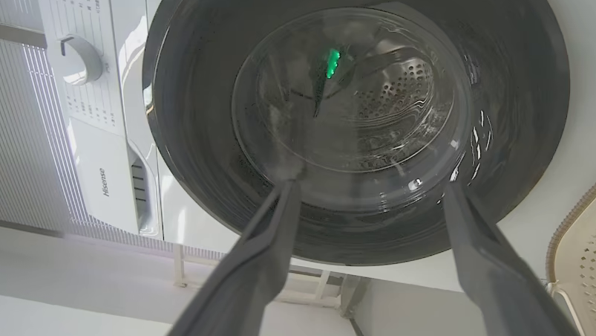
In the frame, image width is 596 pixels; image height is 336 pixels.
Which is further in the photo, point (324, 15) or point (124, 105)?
point (124, 105)

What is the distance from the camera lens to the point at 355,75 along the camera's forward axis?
425mm

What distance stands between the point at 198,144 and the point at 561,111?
412mm

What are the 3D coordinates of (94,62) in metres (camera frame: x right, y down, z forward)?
(-0.222, -0.116, 0.426)

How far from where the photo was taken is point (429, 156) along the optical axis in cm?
46.1

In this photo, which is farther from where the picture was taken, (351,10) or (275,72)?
(275,72)

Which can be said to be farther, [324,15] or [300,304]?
[300,304]

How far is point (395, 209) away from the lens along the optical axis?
50.2cm

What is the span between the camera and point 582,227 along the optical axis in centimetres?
43.2

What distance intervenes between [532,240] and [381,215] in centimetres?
24.3

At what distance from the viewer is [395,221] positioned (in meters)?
0.51

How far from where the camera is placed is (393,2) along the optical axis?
32.1cm

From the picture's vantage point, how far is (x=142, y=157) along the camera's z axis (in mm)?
514

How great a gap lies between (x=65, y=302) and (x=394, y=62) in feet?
5.03

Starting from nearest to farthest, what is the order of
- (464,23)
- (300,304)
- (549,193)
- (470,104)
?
(464,23), (470,104), (549,193), (300,304)

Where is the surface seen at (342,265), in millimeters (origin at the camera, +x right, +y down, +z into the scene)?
(65, 140, 538)

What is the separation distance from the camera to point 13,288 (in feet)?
4.77

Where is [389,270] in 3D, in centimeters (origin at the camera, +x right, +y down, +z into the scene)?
(14.8, 16.7, 59.3)

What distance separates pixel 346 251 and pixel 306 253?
0.06m

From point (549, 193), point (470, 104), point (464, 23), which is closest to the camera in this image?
point (464, 23)

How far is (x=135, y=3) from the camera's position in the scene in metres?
0.38

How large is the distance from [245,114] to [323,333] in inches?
57.16

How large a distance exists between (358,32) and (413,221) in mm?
268
